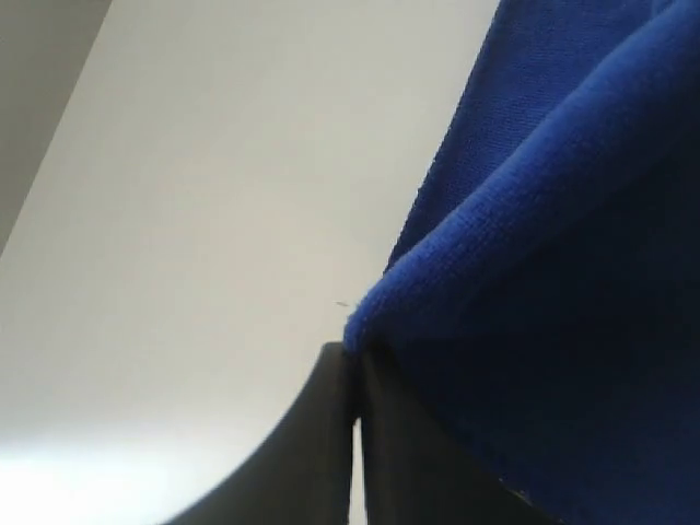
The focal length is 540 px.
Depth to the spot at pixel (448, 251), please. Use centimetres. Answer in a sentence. It's roughly 12.5 centimeters from the lens.
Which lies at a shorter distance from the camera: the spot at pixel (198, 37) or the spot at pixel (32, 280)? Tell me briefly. Closer: the spot at pixel (198, 37)
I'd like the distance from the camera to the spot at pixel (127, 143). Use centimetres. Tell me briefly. 39.3 centimeters or so.
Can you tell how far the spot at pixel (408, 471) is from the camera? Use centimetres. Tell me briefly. About 7.0 centimeters from the camera.
